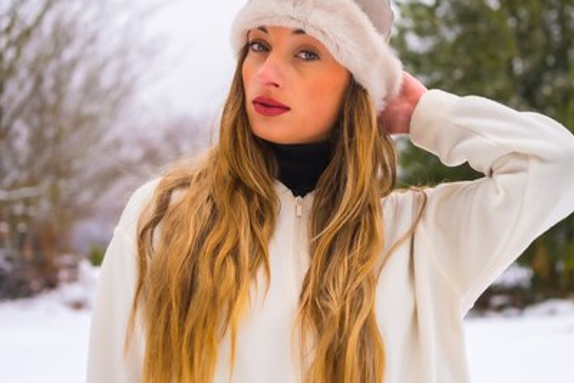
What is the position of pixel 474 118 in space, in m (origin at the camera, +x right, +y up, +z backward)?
(0.47, 0.18, -1.59)

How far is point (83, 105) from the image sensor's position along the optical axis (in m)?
8.81

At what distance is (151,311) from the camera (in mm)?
1543

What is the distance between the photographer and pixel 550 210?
1.51 meters

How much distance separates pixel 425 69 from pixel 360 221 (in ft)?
24.2

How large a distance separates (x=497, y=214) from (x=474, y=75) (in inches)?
286

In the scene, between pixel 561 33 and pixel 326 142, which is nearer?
pixel 326 142

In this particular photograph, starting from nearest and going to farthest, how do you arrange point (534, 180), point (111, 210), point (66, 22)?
1. point (534, 180)
2. point (66, 22)
3. point (111, 210)

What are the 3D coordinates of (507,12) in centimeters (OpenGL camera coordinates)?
(296, 241, -847)

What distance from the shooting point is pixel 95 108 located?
896 cm

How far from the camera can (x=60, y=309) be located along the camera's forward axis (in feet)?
25.4

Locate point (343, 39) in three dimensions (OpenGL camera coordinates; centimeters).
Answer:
(14, 38, -158)

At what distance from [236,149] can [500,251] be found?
0.70 metres

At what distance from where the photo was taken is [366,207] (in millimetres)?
1622

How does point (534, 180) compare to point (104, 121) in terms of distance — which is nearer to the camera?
point (534, 180)

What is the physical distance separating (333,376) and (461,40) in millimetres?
7875

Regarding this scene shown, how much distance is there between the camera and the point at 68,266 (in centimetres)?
909

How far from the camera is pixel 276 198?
1669 mm

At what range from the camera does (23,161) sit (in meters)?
8.32

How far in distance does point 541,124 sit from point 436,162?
6690mm

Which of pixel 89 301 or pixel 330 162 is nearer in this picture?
pixel 330 162

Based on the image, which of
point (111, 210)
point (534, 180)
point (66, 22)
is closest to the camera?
point (534, 180)

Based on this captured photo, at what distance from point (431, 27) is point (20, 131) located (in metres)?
5.54
